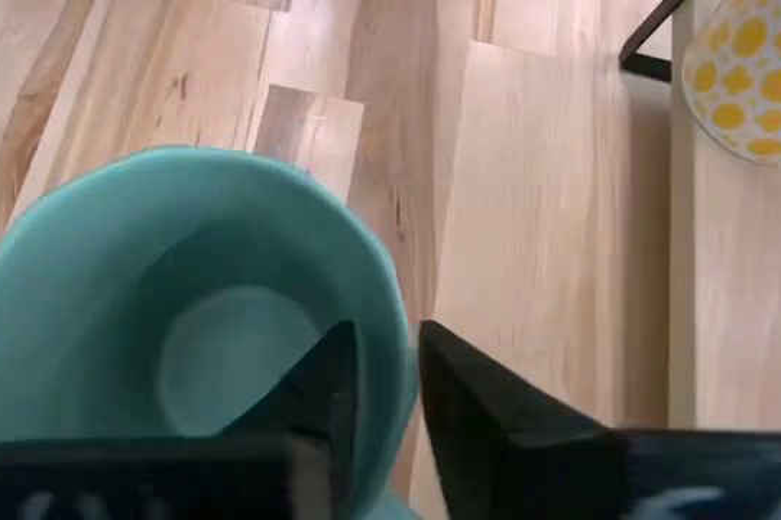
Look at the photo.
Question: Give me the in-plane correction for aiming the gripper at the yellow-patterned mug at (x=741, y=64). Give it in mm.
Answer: Right 121 millimeters / up 63 millimeters

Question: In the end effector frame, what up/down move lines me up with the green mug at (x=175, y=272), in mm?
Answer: Up 2 millimeters

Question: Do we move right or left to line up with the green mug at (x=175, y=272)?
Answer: Left

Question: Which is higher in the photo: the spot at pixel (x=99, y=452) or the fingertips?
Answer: The fingertips

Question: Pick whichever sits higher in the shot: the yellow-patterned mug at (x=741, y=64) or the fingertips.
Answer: The yellow-patterned mug at (x=741, y=64)

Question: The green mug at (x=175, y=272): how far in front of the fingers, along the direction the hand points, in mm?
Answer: 37 millimeters

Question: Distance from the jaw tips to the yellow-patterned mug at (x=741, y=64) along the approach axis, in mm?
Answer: 73 millimeters

